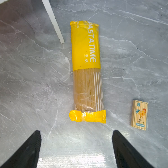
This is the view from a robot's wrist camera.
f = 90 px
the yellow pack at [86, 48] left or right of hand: Right.
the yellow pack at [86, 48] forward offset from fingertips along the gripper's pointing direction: 20.6 cm.
